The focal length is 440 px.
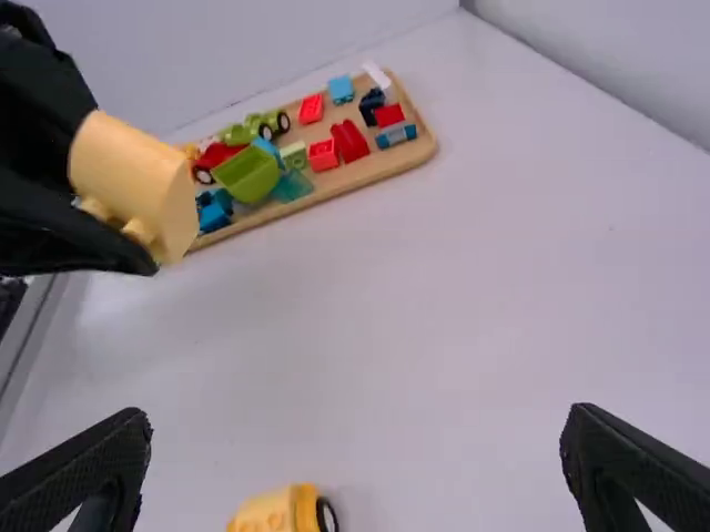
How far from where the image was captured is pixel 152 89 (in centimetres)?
73.0

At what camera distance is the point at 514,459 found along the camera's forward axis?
0.815 ft

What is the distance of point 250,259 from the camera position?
1.477 ft

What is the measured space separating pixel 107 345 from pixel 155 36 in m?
0.52

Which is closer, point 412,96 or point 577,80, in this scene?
point 577,80

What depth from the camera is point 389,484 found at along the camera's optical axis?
259 millimetres

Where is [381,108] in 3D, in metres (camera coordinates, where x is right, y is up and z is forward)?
(0.030, 0.200, 0.531)

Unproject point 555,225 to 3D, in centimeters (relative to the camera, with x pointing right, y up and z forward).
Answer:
(16.4, 3.8, 35.7)

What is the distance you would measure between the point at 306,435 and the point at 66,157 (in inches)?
8.84

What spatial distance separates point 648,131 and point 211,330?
44.5 cm

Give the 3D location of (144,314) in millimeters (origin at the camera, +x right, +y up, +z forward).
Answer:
(-217, -44, 444)

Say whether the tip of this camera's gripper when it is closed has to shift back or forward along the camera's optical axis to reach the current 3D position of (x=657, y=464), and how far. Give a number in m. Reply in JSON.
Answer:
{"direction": "back", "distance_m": 0.028}

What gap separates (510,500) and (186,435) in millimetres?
232

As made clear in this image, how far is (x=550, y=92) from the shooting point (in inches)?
19.41

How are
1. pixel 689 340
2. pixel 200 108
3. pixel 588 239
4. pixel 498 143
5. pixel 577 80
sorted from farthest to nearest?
pixel 200 108 → pixel 577 80 → pixel 498 143 → pixel 588 239 → pixel 689 340

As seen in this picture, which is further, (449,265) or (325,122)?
(325,122)

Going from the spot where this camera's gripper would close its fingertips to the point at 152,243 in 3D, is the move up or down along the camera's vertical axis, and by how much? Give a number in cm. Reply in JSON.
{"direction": "up", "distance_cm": 4.4}

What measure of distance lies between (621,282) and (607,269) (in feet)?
0.05

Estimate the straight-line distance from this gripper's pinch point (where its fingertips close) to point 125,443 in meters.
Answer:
0.05

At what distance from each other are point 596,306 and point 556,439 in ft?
0.33

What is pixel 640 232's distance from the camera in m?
0.33

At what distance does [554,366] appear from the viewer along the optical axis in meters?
0.28

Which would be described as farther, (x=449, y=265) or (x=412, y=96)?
(x=412, y=96)

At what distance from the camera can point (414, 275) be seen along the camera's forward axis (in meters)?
0.37

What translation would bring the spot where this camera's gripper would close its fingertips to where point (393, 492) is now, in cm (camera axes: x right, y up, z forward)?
(2.1, -9.6, 16.1)

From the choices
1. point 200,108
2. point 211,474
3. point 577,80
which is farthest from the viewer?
point 200,108

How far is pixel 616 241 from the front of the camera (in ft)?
1.08
